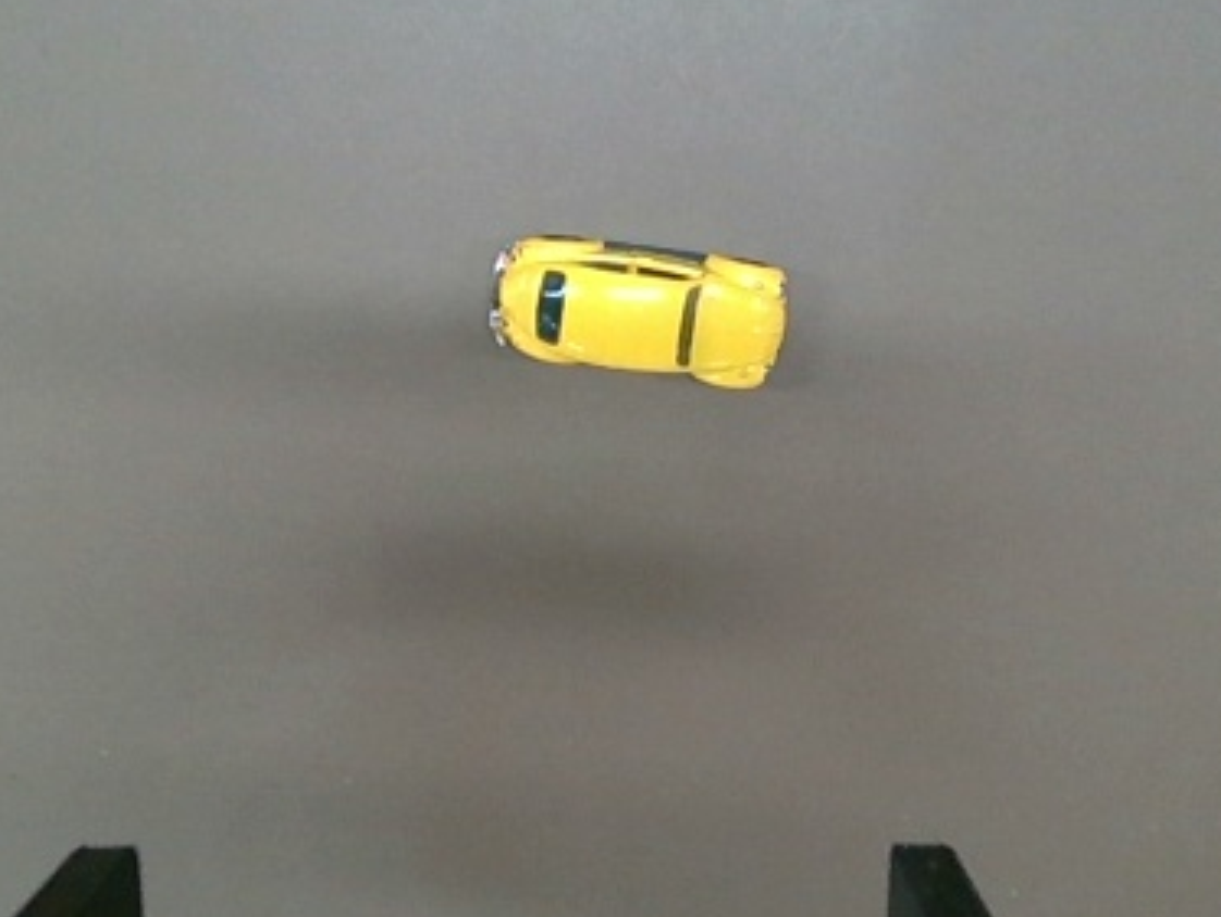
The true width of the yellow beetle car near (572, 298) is 4.7 cm.
